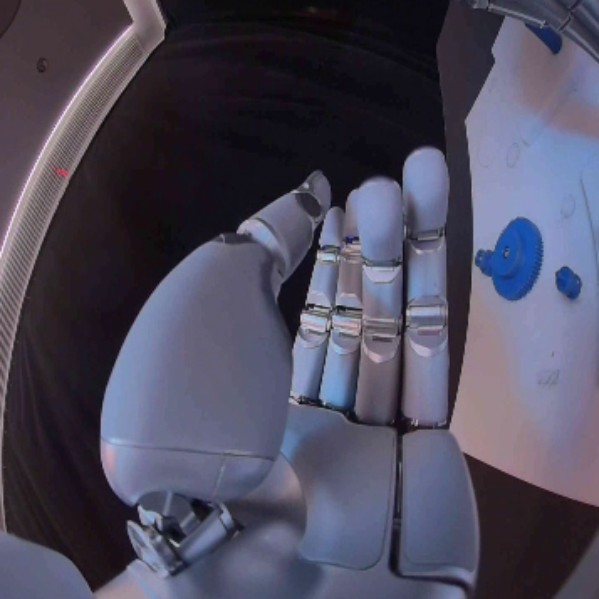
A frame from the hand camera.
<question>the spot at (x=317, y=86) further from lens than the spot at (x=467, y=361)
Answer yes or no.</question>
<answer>Yes.</answer>
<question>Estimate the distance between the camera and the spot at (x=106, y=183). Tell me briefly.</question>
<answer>Depth: 70.0 cm.</answer>
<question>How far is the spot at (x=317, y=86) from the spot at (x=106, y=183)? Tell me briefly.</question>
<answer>92.4 cm</answer>
